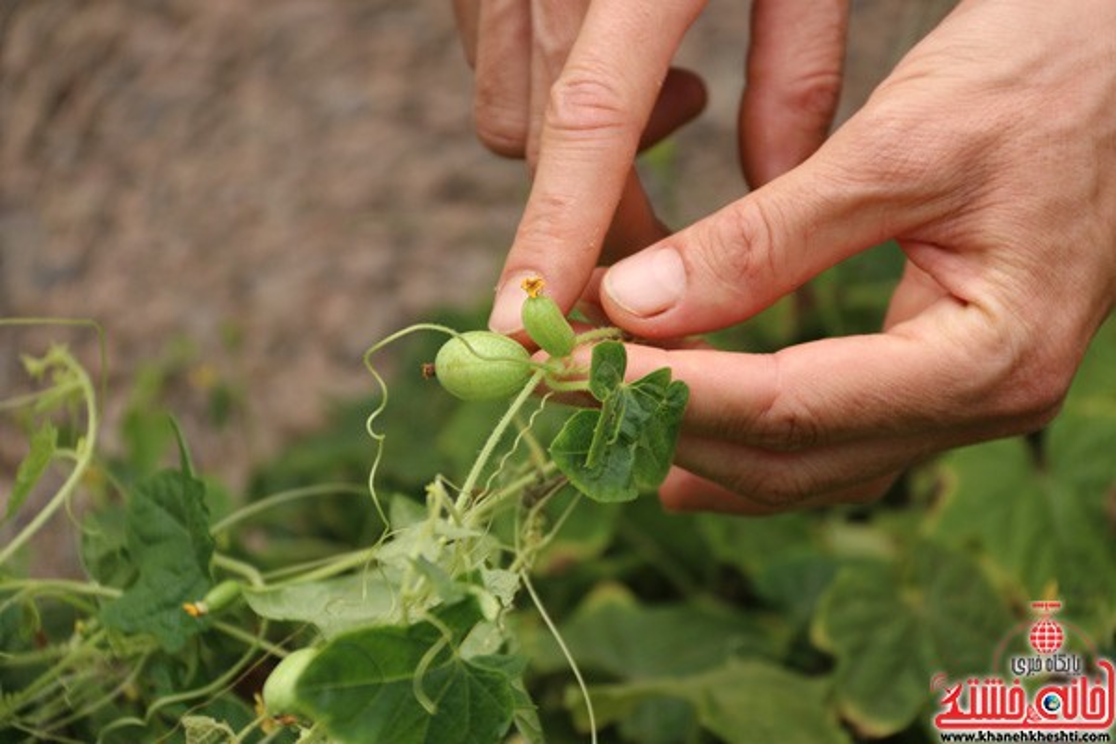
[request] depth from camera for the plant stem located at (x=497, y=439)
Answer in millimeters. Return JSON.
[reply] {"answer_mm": 435}
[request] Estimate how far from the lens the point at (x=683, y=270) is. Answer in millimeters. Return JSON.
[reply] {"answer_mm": 484}
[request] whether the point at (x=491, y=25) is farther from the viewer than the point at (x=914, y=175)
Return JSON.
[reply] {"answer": true}
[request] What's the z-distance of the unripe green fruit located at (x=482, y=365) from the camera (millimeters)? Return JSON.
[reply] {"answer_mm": 439}
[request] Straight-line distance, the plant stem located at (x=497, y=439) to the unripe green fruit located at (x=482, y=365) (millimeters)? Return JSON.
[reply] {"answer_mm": 17}
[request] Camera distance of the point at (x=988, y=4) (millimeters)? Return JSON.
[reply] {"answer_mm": 503}
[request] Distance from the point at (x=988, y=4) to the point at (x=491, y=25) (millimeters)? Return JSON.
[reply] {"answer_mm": 139}
